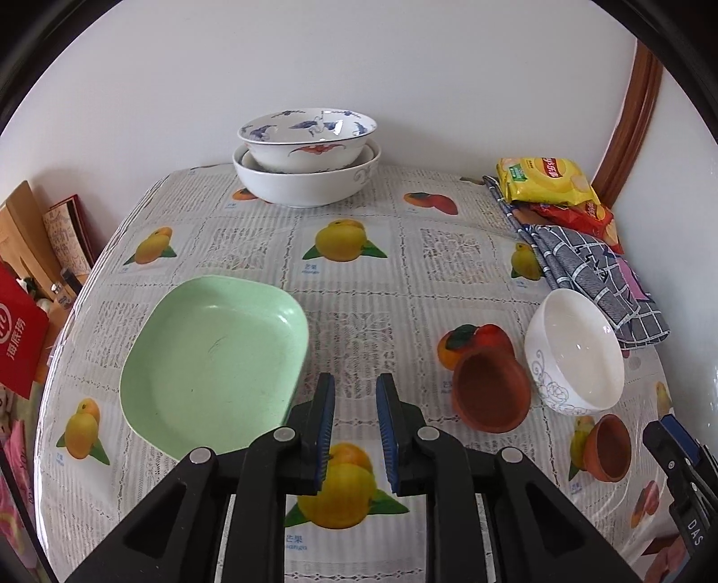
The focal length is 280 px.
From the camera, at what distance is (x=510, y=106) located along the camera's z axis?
0.34 m

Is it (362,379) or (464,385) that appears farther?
(362,379)

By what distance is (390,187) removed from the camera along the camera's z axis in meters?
0.39

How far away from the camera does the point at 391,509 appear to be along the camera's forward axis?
157 millimetres

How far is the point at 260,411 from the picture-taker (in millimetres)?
180

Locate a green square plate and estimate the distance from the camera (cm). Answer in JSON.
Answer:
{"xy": [216, 363], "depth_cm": 19.7}

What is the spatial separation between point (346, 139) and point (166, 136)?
380 mm

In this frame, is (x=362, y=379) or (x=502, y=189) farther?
(x=502, y=189)

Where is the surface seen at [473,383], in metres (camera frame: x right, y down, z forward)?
(0.093, 0.056, 0.198)

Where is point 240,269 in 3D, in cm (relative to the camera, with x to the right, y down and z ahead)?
(-11.8, -4.5, 26.7)

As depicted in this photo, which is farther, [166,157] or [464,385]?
[166,157]

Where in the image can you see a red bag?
(20, 332)

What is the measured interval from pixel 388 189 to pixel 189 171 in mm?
364

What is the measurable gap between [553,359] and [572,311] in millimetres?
94

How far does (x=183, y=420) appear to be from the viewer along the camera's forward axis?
168 mm

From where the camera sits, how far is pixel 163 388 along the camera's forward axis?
17.8 centimetres

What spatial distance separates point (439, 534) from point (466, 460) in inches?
1.01

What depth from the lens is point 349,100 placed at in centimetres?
35.3

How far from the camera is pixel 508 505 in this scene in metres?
0.04
